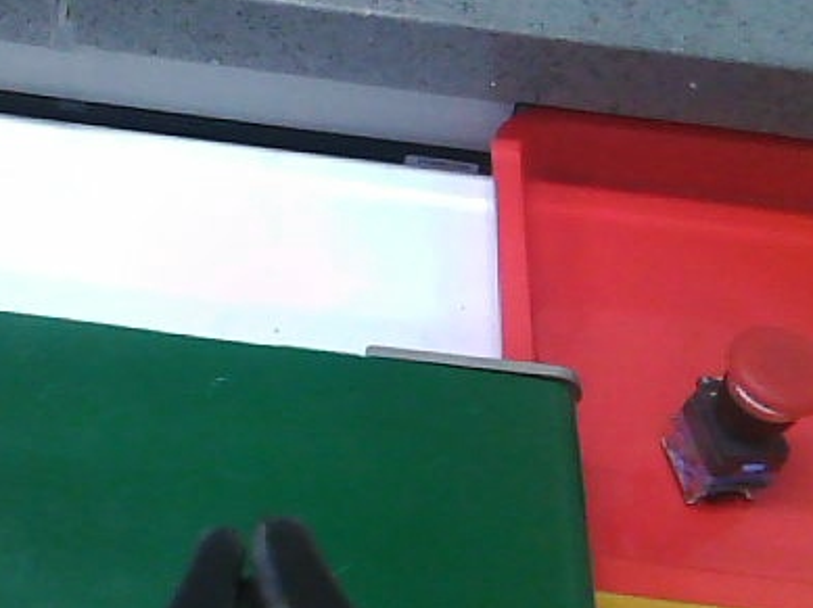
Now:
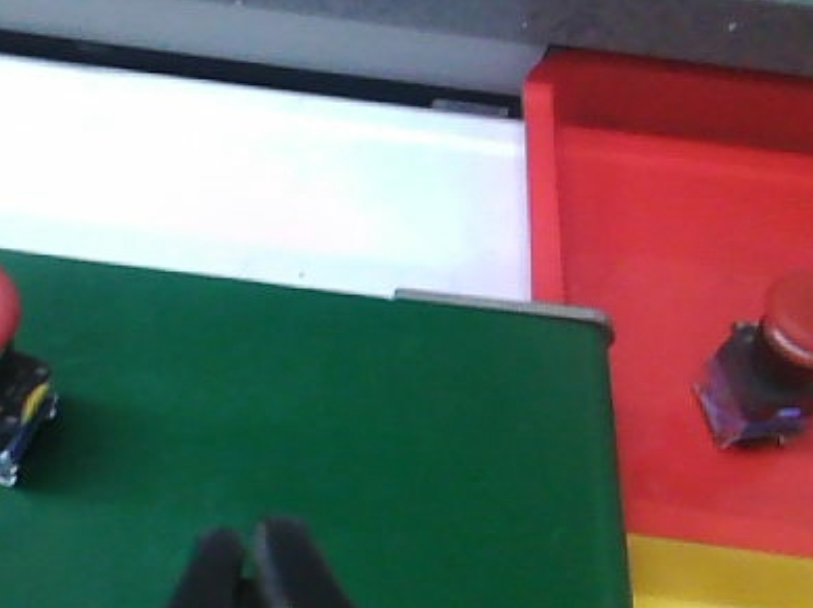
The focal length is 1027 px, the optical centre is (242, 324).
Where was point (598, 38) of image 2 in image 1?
[565, 98]
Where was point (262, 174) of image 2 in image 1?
[238, 228]
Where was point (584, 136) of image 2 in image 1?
[552, 192]
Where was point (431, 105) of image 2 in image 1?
[403, 161]
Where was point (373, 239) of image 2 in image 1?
[346, 293]
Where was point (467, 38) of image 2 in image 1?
[438, 97]
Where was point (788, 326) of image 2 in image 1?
[749, 382]
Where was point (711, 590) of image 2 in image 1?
out of view
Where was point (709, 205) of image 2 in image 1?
[677, 260]
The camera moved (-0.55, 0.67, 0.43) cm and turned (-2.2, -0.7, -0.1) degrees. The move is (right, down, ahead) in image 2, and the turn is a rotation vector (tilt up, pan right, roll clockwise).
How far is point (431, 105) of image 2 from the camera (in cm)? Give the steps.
In image 1: (403, 161)
Lens distortion: small
Corrected for the turn = (403, 161) rotated by (2.2, 0.7, 0.1) degrees = (417, 120)
Shift in y = 120 - 105 = 15 px
Pixels from centre = 120 - 324 = -204 px
Depth = (focal length * move down - pixels from centre * move ahead) / shift = (1027 * 0.67 - (-204) * 0.43) / 15 = (688.09 - (-87.72)) / 15 = 775.81 / 15 = 51.7 cm
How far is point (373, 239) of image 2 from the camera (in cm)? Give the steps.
In image 1: (346, 293)
Lens distortion: small
Corrected for the turn = (346, 293) rotated by (2.2, 0.7, 0.1) degrees = (359, 254)
Shift in y = 254 - 239 = 15 px
Pixels from centre = 254 - 324 = -70 px
Depth = (focal length * move down - pixels from centre * move ahead) / shift = (1027 * 0.67 - (-70) * 0.43) / 15 = (688.09 - (-30.1)) / 15 = 718.19 / 15 = 47.9 cm
